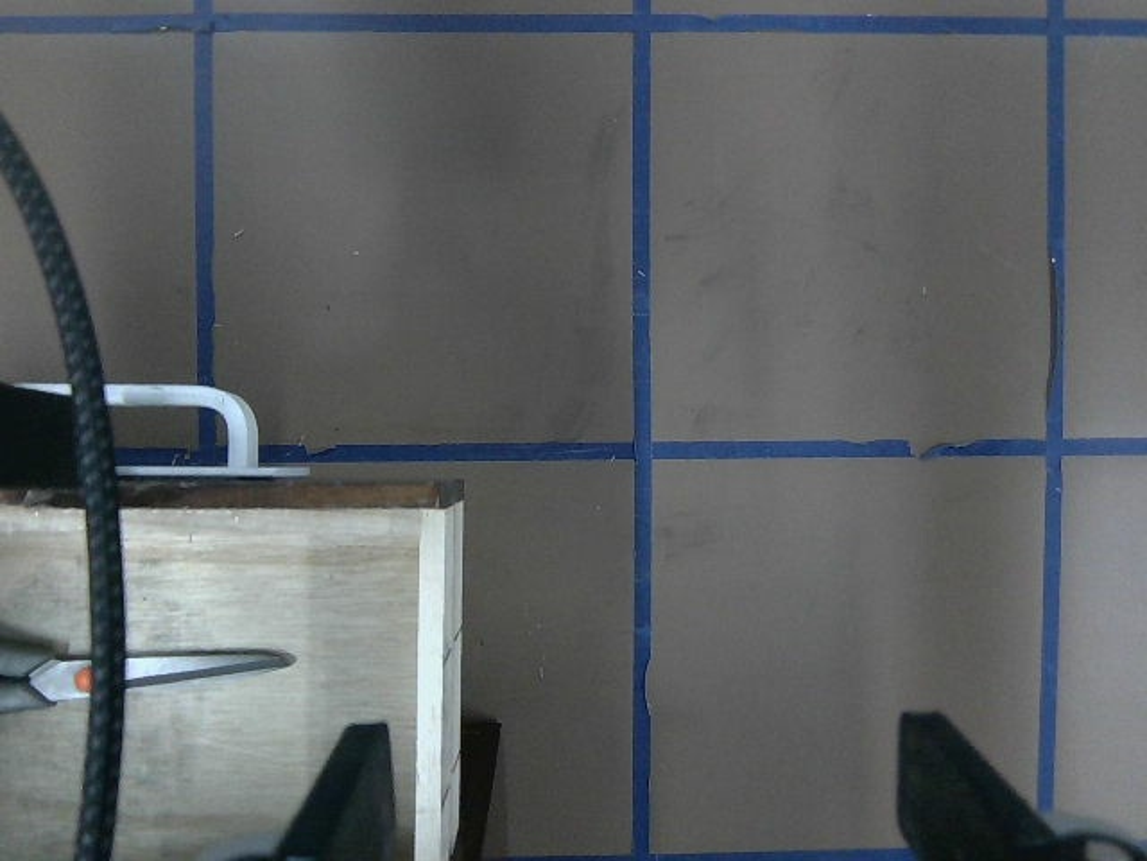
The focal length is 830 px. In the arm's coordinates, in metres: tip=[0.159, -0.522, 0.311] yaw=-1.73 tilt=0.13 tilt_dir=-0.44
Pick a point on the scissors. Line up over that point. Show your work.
Scissors: at (38, 680)
Going straight down, the gripper lands at: (584, 549)
Gap right in the image ≈ -0.234 m
Gap up in the image ≈ -0.035 m
Image right, in the arm's axes = (cos(yaw), sin(yaw)) = (cos(-1.73), sin(-1.73)) = (-0.159, -0.987)
Image up, in the arm's axes = (-sin(yaw), cos(yaw)) = (0.987, -0.159)
Move = gap right × image right + gap up × image up = -0.234 × (-0.159, -0.987) + (-0.035) × (0.987, -0.159) = (0.003, 0.237) m
New position = tip + move = (0.159, -0.522) + (0.003, 0.237) = (0.162, -0.285) m
Distance to move = √(0.003² + 0.237²) = 0.237 m
Lined up before the move (within 0.02 m)? 0.237 ≥ 0.02, so no
